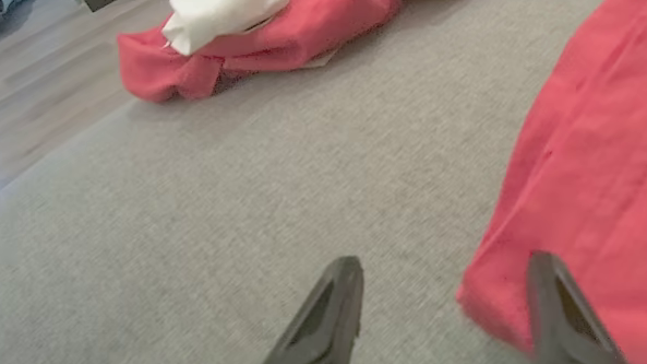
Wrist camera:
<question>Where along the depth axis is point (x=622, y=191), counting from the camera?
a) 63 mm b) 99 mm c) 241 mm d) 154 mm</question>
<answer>b</answer>
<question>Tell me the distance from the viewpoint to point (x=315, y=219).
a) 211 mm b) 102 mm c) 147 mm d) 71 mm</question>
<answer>a</answer>
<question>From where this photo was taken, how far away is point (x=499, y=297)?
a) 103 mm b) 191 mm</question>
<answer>a</answer>
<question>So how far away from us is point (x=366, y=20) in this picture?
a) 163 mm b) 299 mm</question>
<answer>b</answer>
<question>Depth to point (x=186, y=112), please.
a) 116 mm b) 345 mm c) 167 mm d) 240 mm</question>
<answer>b</answer>
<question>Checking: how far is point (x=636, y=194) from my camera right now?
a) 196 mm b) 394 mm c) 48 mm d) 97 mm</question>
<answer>d</answer>
